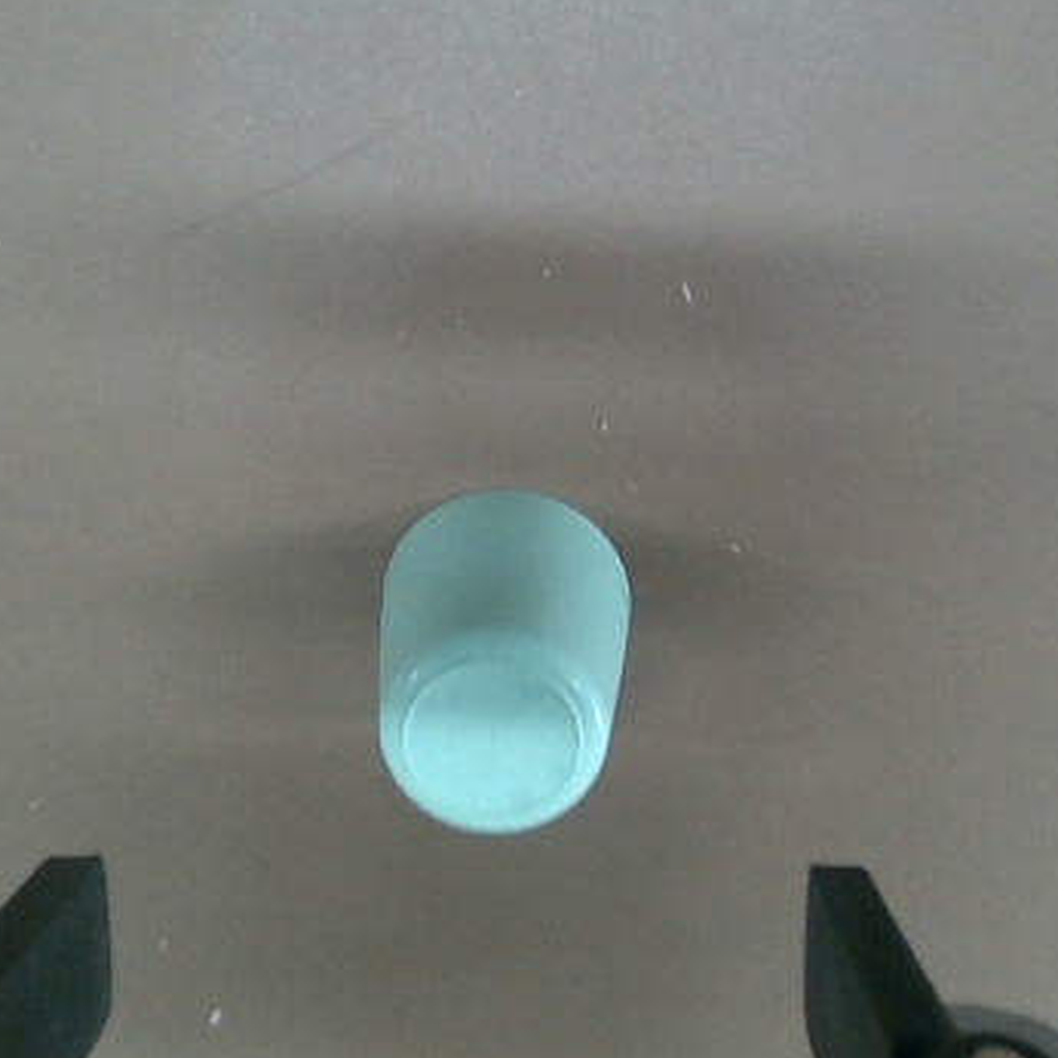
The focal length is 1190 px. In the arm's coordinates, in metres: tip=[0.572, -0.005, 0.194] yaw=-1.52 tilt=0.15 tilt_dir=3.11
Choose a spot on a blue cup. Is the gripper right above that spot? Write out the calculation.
Blue cup: pixel (501, 584)
Where the gripper would land: (512, 485)
Gap right in the picture: about -0.002 m
Gap up in the picture: about -0.012 m
Picture right, in the arm's axes = (cos(yaw), sin(yaw)) = (cos(-1.52), sin(-1.52)) = (0.051, -0.999)
Picture up, in the arm's axes = (-sin(yaw), cos(yaw)) = (0.999, 0.051)
Move = gap right * picture right + gap up * picture up = -0.002 * (0.051, -0.999) + (-0.012) * (0.999, 0.051) = (-0.012, 0.001) m
Goal = tip + move = (0.572, -0.005) + (-0.012, 0.001) = (0.560, -0.004) m
Distance to move = sqrt((-0.012)^2 + 0.001^2) = 0.012 m
Lined up (within 0.02 m)? 0.012 < 0.02, so yes
